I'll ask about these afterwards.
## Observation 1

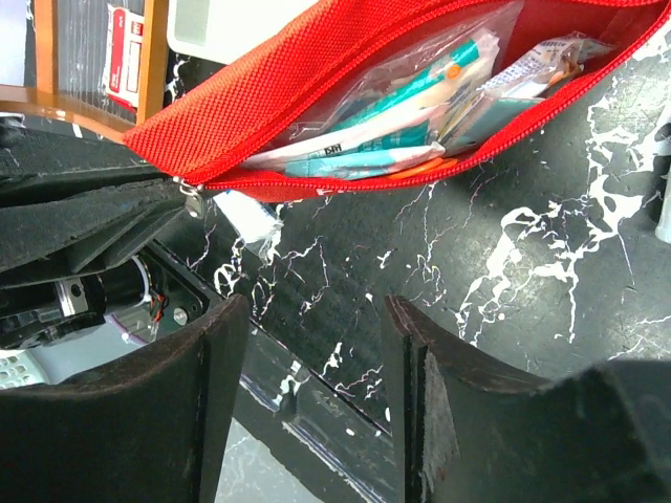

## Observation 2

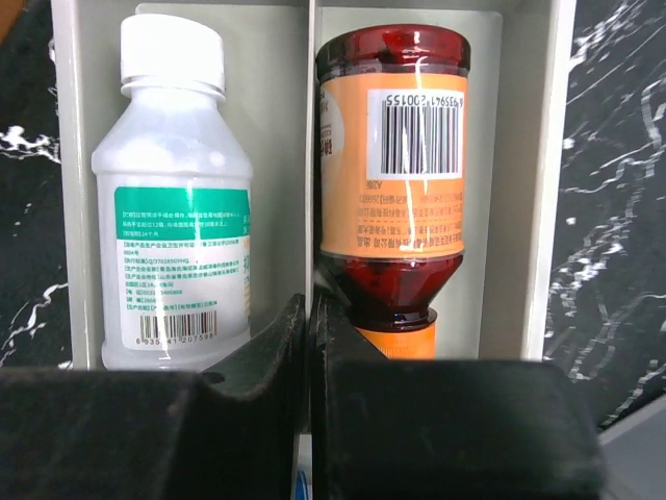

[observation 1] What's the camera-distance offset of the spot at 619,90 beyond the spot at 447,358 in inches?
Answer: 5.2 inches
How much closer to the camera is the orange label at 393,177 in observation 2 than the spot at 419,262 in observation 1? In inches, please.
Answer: 7.5 inches
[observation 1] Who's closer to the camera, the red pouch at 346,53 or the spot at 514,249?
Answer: the red pouch at 346,53
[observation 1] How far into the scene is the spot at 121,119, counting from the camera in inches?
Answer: 16.2 inches
